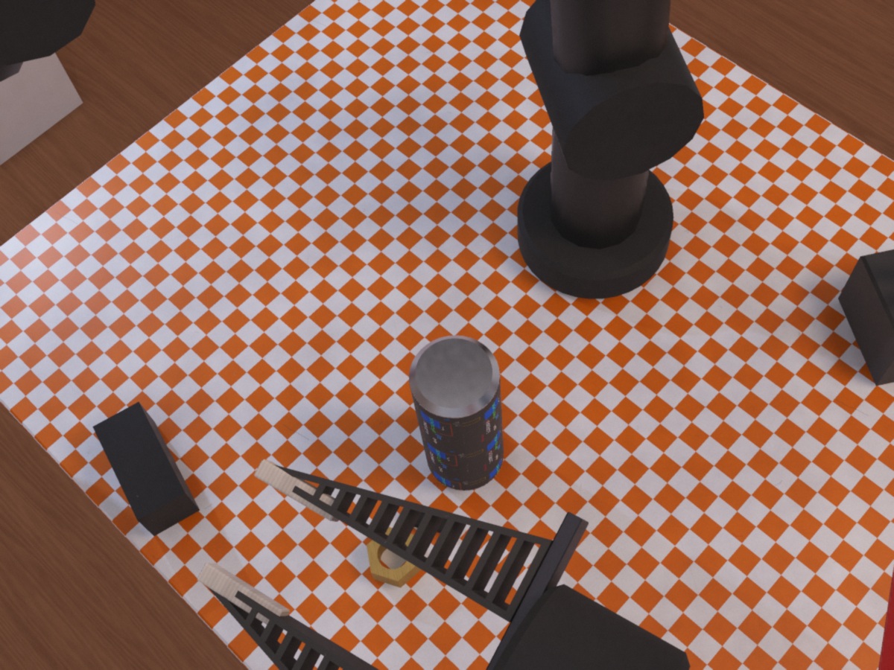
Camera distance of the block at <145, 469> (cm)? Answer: 71 cm.
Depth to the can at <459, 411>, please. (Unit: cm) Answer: 61 cm.
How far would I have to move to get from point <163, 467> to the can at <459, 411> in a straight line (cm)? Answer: 22 cm.
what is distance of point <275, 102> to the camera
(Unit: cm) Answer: 90 cm.
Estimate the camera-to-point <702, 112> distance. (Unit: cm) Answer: 63 cm.
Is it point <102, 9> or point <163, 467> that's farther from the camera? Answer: Point <102, 9>.
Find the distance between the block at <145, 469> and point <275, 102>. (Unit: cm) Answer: 34 cm.
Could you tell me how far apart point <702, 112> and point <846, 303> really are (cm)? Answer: 22 cm.
